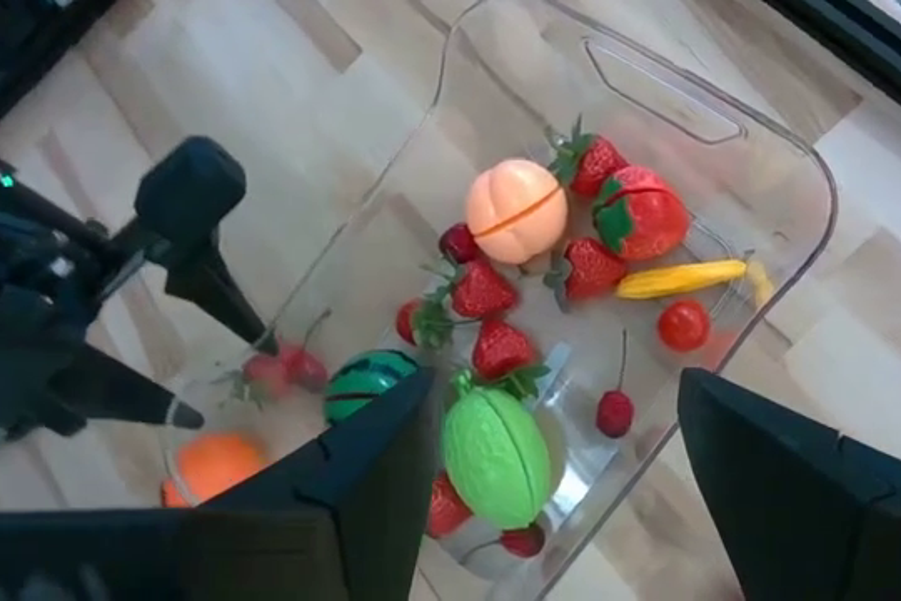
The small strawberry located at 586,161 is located 20 cm from the end effector's fingertips.
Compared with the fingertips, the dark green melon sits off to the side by 8 cm left.
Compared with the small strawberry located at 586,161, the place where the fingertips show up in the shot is lower.
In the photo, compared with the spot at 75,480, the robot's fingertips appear higher.
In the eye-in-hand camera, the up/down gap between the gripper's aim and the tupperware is 7 cm up.
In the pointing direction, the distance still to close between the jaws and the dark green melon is 14 cm.
